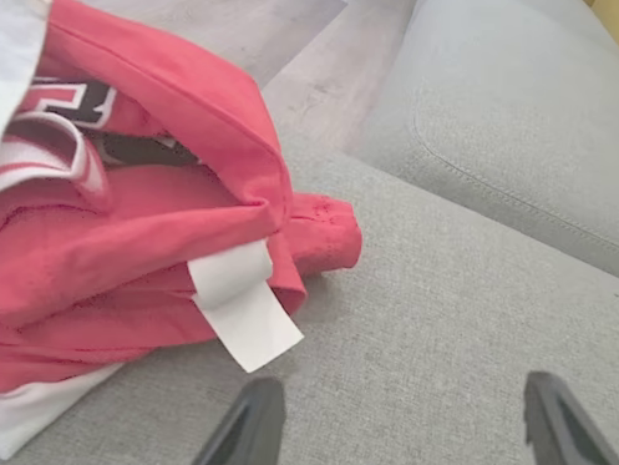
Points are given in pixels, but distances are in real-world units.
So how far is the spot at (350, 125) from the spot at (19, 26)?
Around 130.3cm
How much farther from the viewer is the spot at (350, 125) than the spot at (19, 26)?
Around 127.6cm
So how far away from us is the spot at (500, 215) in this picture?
Around 59.4cm
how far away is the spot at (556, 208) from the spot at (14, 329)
Around 52.7cm
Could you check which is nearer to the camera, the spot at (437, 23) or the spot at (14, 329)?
The spot at (14, 329)
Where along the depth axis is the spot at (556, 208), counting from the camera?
Around 59.4cm
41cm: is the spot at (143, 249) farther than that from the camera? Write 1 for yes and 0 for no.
0
